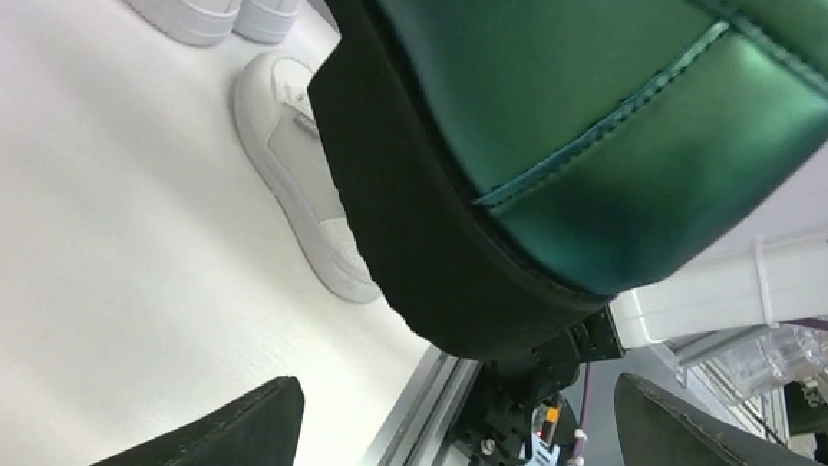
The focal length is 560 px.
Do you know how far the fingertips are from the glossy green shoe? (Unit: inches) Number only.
2.8
